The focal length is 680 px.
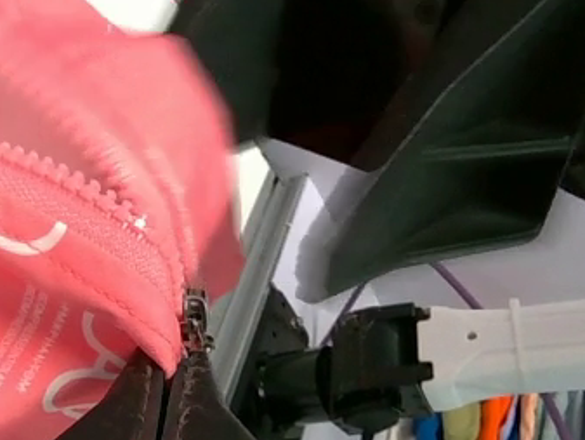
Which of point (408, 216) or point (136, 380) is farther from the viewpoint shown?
point (408, 216)

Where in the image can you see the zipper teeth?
(39, 160)

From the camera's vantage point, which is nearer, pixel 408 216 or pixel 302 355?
pixel 408 216

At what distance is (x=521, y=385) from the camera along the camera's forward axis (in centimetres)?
47.8

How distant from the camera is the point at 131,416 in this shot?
9.6cm

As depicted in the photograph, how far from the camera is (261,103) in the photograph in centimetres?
19.9

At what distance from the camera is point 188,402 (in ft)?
0.34

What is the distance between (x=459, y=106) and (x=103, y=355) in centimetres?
8.9

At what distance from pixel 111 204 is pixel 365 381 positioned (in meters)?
0.39

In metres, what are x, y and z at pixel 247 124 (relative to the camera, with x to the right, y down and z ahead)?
(-0.013, -0.027, 0.196)

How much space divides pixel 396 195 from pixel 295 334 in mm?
530

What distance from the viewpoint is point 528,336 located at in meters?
0.48

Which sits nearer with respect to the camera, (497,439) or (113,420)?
(113,420)

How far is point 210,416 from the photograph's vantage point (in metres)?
0.10

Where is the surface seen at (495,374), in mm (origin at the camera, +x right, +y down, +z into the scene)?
(137, 106, 478)

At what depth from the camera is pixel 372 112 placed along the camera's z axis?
198mm

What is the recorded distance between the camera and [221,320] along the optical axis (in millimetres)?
558

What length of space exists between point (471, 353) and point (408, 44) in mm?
342
